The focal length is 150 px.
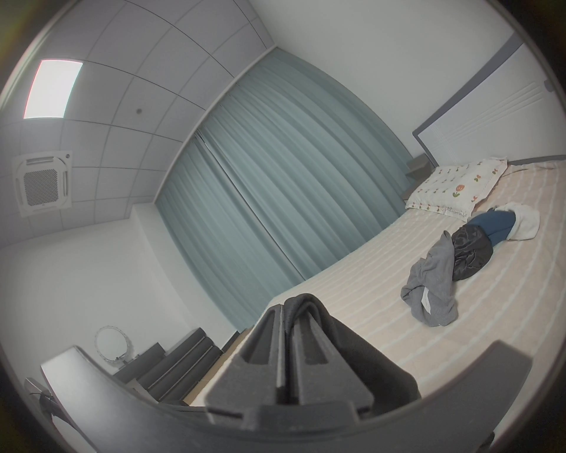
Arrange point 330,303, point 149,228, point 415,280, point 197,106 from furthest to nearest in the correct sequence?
1. point 149,228
2. point 197,106
3. point 330,303
4. point 415,280

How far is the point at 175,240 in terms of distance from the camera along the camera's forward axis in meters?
2.346

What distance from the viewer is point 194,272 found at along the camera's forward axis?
89.42 inches

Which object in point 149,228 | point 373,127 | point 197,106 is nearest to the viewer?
point 373,127

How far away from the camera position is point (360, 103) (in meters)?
1.201

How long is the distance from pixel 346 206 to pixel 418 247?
89.2 centimetres

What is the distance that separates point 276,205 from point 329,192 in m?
0.569

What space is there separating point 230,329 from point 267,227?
1906 millimetres

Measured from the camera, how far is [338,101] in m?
1.260

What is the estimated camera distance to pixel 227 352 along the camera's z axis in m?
1.831

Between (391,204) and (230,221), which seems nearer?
(391,204)

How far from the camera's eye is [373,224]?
53.43 inches

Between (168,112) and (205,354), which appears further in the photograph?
(205,354)

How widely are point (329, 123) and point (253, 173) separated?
988 mm

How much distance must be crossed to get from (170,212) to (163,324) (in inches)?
72.21

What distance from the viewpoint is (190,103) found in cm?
145.0

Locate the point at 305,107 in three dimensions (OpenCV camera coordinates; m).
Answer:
(0.251, -1.277, 1.375)

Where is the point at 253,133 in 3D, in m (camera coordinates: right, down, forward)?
(-0.336, -1.085, 1.597)

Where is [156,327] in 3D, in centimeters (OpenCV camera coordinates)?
(-184.7, 146.6, 156.8)

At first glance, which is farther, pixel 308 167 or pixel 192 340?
pixel 192 340

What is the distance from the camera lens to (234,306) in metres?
2.137

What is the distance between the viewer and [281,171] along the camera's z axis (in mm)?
1563

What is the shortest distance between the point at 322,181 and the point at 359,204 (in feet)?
1.385
